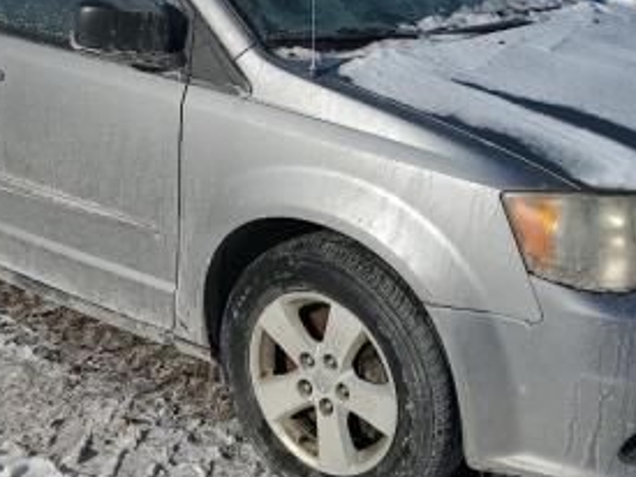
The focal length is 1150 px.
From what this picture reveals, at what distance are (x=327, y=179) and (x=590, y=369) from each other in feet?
2.56

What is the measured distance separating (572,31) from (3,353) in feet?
7.30

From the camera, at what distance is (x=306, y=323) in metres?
3.14

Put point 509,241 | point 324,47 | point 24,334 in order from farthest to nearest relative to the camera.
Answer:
point 24,334, point 324,47, point 509,241

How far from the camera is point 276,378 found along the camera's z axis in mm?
3190

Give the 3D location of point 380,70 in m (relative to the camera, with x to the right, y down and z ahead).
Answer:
(0.17, -0.45, 3.11)

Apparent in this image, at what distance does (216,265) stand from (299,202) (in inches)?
16.4

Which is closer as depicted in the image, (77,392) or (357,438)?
(357,438)

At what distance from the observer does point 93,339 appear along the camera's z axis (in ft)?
13.7

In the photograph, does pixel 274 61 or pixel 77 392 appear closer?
pixel 274 61

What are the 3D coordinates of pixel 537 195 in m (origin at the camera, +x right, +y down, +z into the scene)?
(0.50, -0.10, 2.68)

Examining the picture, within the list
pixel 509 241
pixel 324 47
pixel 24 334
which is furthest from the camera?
pixel 24 334

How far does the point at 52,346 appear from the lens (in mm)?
4106

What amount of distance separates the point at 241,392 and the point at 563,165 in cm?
114

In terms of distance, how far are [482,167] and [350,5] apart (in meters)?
0.95

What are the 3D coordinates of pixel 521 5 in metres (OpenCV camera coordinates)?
(0.69, -0.79, 3.89)

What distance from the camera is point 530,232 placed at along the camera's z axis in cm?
269

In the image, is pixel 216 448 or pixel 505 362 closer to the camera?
pixel 505 362

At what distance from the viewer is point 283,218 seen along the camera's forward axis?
3085 mm

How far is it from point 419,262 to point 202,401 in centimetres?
124

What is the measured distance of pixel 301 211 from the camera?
297 centimetres

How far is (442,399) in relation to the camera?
2864 mm

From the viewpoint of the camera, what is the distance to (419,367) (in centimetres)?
285
